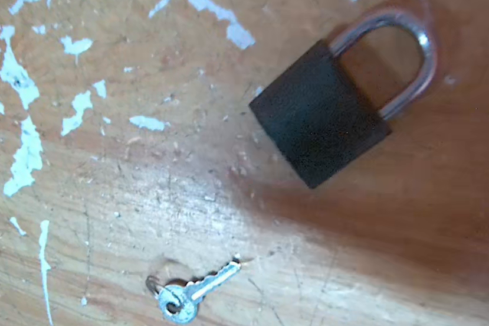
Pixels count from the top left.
Prompt: Working right-to-left across the frame, which of the small key at x=179, y=299 and the small dark padlock at x=321, y=121 gets handled last, the small key at x=179, y=299 or the small dark padlock at x=321, y=121?
Response: the small key

Prompt: Looking from the camera, on which side of the small key at x=179, y=299 would you find the small dark padlock at x=321, y=121, right or left?
Response: right

